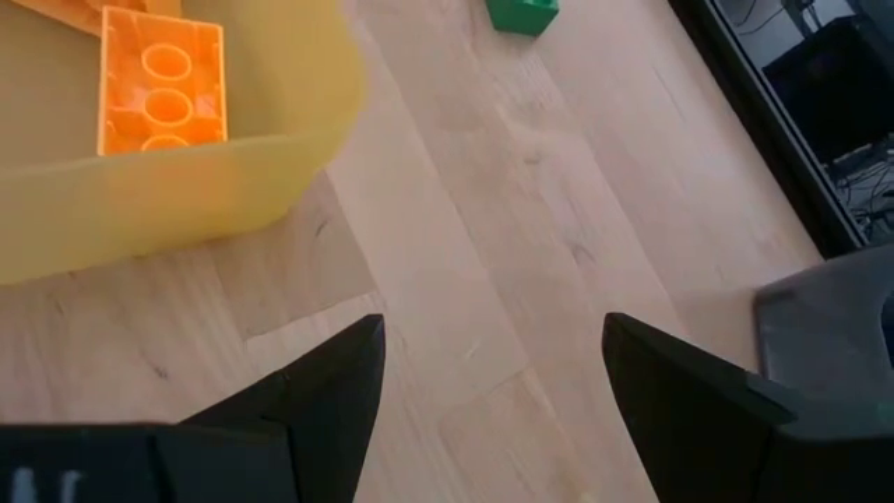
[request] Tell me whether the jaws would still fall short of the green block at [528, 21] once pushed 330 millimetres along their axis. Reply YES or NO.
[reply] NO
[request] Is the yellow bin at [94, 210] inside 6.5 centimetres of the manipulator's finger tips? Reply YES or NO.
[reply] NO
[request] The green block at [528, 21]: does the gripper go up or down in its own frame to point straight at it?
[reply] up
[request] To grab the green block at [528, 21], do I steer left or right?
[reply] right
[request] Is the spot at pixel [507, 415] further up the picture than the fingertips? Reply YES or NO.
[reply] NO
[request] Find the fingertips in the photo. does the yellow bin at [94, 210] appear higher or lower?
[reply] higher
